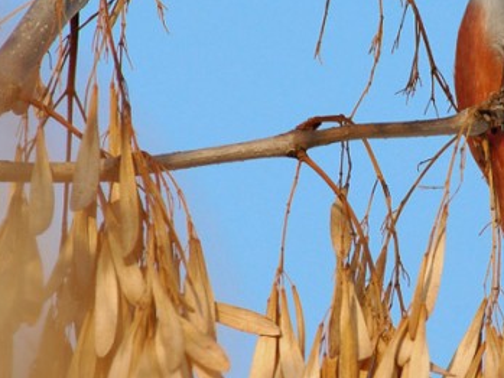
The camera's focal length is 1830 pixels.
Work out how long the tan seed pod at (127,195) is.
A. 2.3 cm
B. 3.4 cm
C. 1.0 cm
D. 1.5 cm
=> B.
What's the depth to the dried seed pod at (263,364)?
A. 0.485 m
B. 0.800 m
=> A.
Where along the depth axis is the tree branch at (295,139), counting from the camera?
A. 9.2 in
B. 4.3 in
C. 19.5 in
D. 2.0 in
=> C.
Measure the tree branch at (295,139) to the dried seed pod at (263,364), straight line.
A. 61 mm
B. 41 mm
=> A.
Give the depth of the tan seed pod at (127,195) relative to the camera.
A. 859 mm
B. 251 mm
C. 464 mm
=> C.
